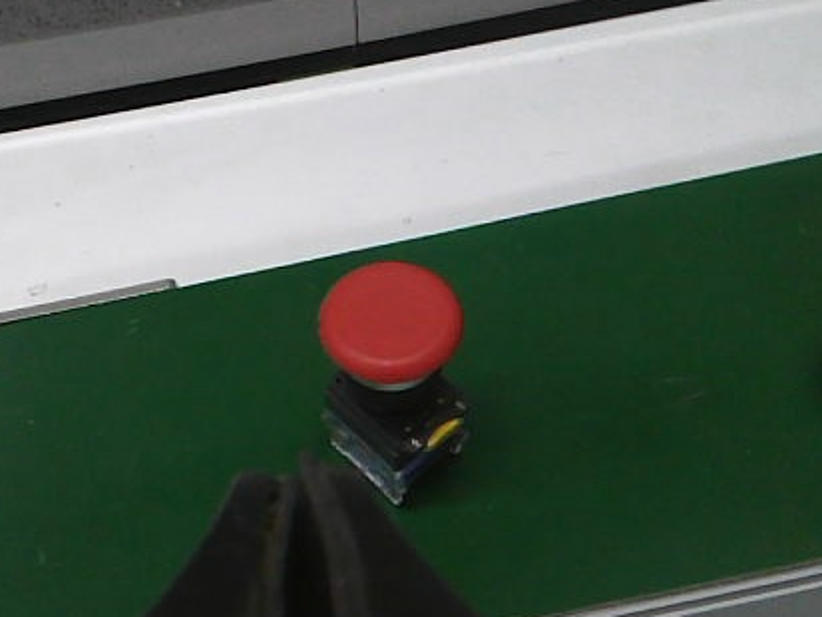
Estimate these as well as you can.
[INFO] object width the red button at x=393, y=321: 3.8 cm
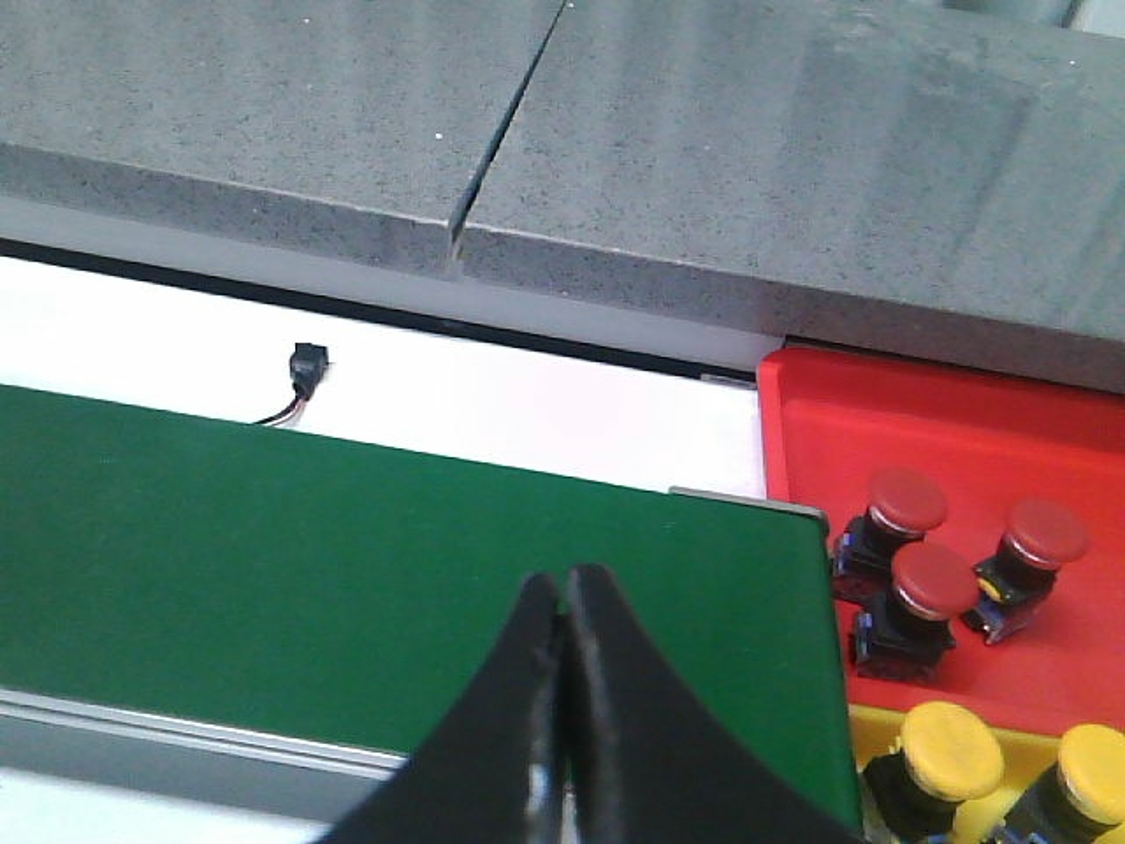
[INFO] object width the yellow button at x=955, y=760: 3.5 cm
